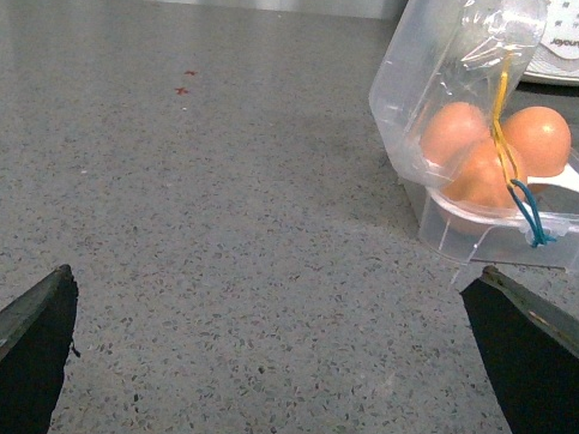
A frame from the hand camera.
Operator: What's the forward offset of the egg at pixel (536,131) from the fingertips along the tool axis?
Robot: 17.5 cm.
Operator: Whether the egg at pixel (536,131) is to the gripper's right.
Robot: Yes.
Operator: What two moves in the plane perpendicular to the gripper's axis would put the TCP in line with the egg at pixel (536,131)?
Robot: Right by 17.0 cm, then down by 4.2 cm.
